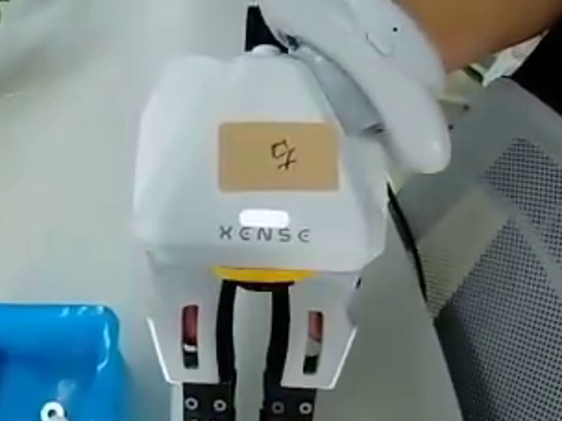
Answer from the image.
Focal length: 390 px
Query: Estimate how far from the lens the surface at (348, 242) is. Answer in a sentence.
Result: In camera coordinates, the surface at (348, 242) has a depth of 8.6 cm.
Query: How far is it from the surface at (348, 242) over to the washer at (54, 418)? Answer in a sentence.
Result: The estimated distance from the washer at (54, 418) to the surface at (348, 242) is 20.4 cm.
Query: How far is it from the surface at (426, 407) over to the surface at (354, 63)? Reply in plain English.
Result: Straight-line distance, the surface at (426, 407) to the surface at (354, 63): 22.2 cm.
